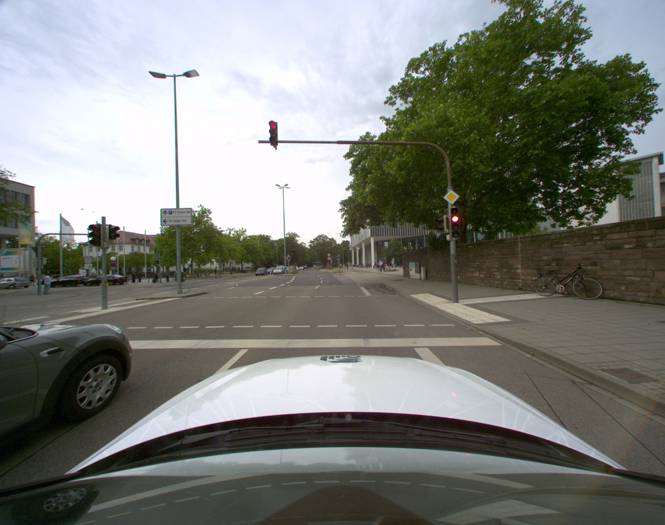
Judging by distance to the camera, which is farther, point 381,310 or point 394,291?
point 394,291

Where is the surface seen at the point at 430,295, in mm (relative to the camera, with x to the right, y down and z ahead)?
(4107, 1524, 10972)

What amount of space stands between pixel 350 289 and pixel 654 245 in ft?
37.7

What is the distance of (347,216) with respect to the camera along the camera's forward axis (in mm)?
19048

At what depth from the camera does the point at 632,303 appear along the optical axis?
668cm

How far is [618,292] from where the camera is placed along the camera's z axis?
7219 mm

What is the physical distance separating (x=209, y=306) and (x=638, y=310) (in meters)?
12.6

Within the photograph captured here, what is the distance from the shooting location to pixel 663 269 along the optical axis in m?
6.32

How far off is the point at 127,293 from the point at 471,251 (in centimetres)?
2389

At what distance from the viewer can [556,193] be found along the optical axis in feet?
48.4

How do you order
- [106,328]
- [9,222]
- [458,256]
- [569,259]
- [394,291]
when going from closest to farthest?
1. [106,328]
2. [569,259]
3. [394,291]
4. [458,256]
5. [9,222]

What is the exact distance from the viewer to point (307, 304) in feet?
30.9

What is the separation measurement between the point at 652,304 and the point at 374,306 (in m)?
7.22

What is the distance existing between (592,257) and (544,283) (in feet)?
4.84

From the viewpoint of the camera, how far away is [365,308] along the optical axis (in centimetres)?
849

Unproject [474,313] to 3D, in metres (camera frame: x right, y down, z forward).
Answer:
(3.94, 1.47, 7.12)

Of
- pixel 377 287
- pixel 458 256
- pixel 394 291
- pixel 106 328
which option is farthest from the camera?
pixel 377 287

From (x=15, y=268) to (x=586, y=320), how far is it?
60464 mm

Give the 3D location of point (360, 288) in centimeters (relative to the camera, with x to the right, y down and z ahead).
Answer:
(149, 173, 1607)

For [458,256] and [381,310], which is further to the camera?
[458,256]

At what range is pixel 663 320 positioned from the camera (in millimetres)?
5066

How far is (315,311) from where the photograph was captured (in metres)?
7.96

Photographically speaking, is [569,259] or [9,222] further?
[9,222]
